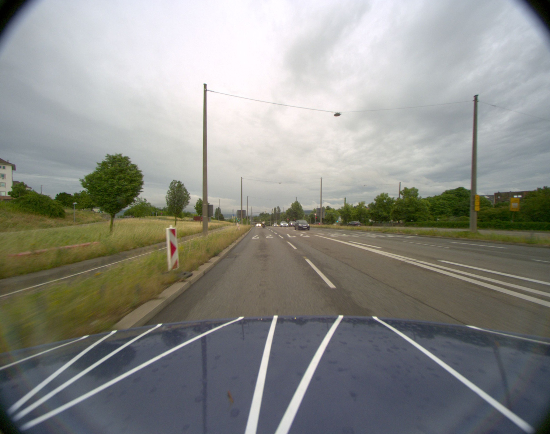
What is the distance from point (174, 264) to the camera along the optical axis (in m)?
4.87

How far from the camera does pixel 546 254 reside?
9.48 m

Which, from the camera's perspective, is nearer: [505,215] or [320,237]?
[320,237]

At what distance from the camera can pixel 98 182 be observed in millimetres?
14826

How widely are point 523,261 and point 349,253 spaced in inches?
249

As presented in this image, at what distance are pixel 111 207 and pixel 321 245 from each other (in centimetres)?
1668

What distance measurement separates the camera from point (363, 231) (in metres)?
27.8

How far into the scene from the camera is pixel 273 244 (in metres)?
13.1

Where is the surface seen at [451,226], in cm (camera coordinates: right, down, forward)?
(3183, 126, 3498)

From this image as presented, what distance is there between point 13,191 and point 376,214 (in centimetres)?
13319

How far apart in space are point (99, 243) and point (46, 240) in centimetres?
486

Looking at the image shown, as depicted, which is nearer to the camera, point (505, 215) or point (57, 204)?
point (505, 215)

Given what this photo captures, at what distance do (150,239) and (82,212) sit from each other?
57.1 m

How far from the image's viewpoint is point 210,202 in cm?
4269

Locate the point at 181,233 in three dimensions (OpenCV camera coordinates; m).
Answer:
(-10.10, 1.55, 20.70)

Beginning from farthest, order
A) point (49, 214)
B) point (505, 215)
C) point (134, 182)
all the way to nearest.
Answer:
point (49, 214)
point (505, 215)
point (134, 182)

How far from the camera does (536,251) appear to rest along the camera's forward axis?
1081 centimetres

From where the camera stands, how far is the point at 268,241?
48.0 feet

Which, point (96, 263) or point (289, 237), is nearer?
point (96, 263)

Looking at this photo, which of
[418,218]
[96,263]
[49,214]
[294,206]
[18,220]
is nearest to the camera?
[96,263]

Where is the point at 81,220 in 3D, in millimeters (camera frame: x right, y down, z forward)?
(-41014, 266, 40730)

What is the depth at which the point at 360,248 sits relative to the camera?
10.6m

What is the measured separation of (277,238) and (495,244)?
1552 centimetres
